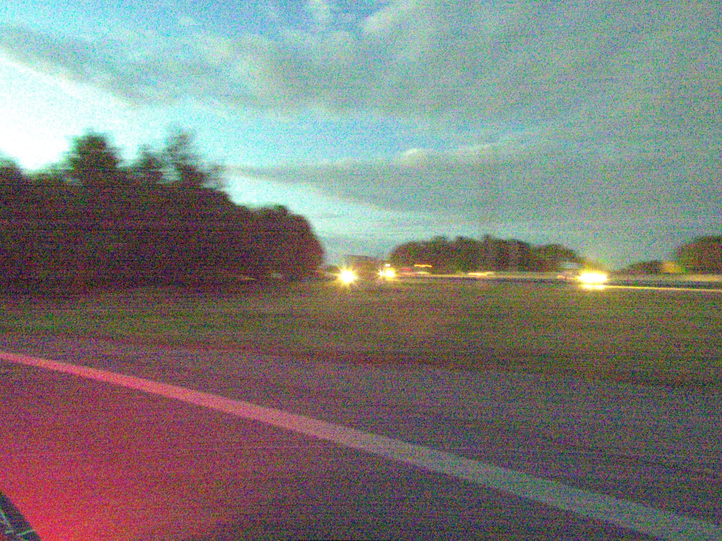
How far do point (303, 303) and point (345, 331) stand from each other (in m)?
7.09

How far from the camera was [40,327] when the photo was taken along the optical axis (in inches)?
459

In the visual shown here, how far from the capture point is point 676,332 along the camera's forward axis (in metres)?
8.41

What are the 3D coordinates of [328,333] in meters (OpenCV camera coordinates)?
(-0.74, 1.40, 10.19)

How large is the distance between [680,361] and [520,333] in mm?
3460

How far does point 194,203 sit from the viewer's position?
2121 cm

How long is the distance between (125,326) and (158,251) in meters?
8.50

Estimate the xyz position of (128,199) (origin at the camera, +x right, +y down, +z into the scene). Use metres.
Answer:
(-12.45, -3.69, 23.65)

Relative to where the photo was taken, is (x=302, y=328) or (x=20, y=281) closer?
(x=302, y=328)

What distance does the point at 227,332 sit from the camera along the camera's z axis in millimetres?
9960

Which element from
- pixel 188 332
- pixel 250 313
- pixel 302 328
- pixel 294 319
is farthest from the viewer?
pixel 250 313

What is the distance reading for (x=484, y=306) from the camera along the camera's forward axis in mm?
15449

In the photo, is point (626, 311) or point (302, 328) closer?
point (302, 328)

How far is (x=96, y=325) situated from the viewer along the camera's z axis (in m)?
11.9

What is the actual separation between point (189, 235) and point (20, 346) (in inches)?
521

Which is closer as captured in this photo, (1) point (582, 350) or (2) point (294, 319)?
(1) point (582, 350)

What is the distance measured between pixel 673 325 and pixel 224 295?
18367mm

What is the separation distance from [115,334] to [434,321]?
7.26m

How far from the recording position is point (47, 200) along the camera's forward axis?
19.3m

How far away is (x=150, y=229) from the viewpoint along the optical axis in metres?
20.0

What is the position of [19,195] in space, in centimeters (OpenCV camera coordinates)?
(-1644, -351, 2112)

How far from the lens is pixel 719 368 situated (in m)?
5.38

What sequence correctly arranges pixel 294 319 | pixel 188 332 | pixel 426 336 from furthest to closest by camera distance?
pixel 294 319 → pixel 188 332 → pixel 426 336
